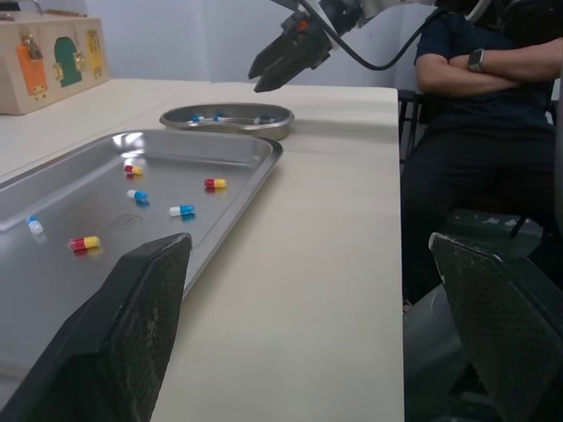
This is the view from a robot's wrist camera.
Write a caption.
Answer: A robot gripper's view of colorful capsules in a metal tray on a table.
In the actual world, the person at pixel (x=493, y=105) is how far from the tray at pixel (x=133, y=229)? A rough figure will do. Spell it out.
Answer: thirty-nine inches
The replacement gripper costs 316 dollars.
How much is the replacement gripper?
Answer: The replacement gripper costs 316 dollars.
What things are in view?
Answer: Capsules, trays, a table, a wooden box, robot grippers, a seated person
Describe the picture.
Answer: A wrist camera looks across a pale table with a rectangular tray of capsules, a round tray, another robot gripper and a person sitting with crossed arms.
